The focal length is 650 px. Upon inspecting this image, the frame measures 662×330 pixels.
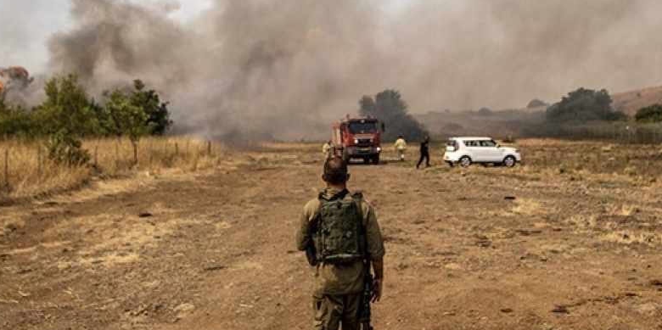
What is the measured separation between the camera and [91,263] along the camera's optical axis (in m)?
10.2

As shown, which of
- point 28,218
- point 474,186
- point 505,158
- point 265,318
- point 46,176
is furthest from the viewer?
point 505,158

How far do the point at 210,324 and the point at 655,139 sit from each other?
70.1 metres

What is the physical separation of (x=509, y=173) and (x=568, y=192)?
9.49m

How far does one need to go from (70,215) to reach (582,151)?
49.7m

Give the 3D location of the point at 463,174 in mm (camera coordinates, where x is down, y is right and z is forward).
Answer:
(429, 5895, 29469)

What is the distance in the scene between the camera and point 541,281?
849 centimetres

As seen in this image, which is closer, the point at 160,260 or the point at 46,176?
the point at 160,260

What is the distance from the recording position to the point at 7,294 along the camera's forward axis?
27.4ft

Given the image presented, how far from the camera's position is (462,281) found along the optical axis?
8601 mm

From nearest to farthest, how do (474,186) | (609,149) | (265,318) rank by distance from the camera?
(265,318)
(474,186)
(609,149)

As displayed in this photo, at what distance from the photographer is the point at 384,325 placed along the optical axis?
22.6ft

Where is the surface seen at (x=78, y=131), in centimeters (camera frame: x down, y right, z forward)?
(-205, -1518, 3806)

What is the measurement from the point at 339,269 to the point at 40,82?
68542mm

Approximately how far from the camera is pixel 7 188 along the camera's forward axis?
55.2 feet

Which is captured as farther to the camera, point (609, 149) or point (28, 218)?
point (609, 149)

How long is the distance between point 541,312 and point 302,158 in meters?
45.9

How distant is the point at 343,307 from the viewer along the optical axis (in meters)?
5.08

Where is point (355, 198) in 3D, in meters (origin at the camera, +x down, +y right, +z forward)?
(0.26, 0.19, 5.15)

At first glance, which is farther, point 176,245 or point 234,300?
point 176,245

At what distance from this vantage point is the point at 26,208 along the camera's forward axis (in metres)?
15.6

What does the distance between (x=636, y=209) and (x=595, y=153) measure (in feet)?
123

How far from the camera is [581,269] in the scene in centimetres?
920
